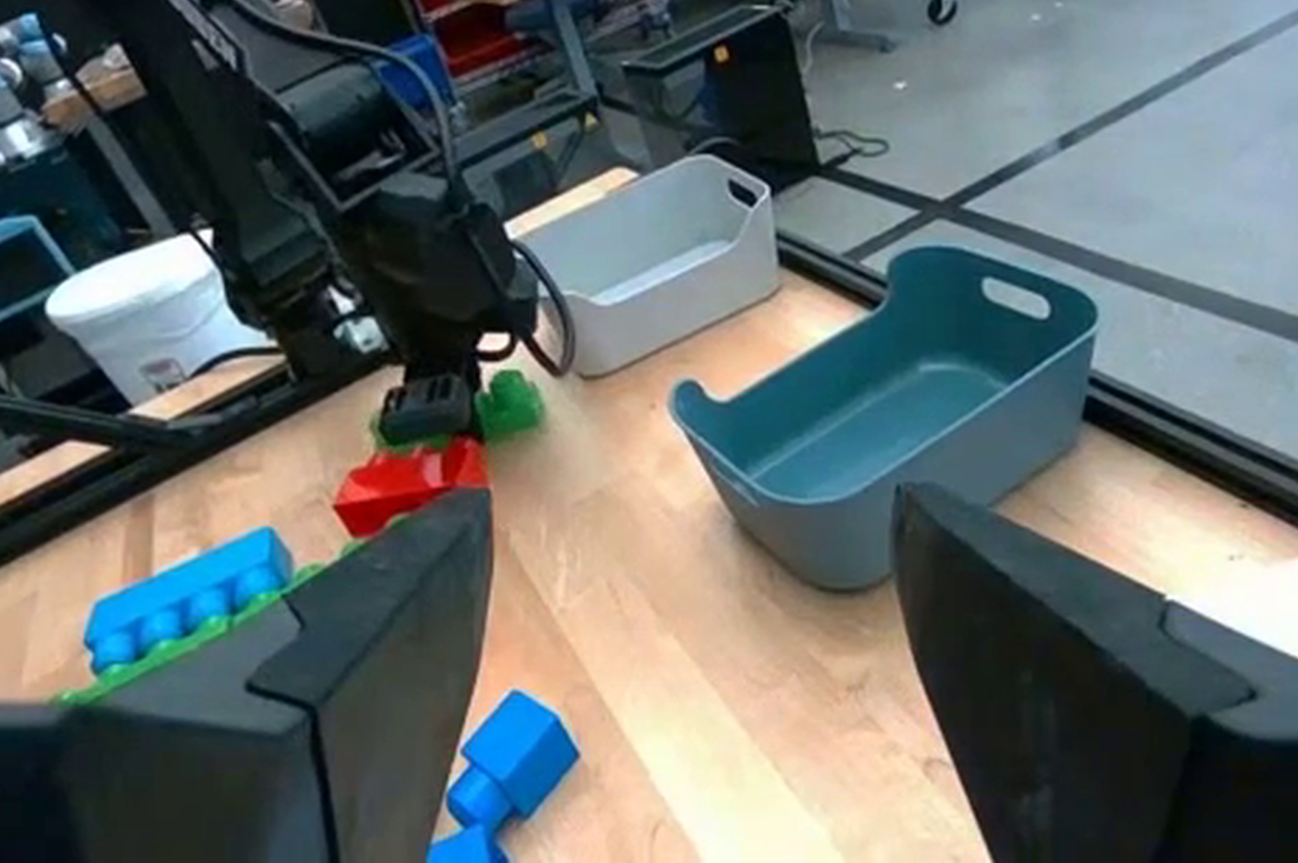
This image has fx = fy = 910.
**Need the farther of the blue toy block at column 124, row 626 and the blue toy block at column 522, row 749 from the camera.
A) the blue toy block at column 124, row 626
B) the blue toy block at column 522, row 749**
A) the blue toy block at column 124, row 626

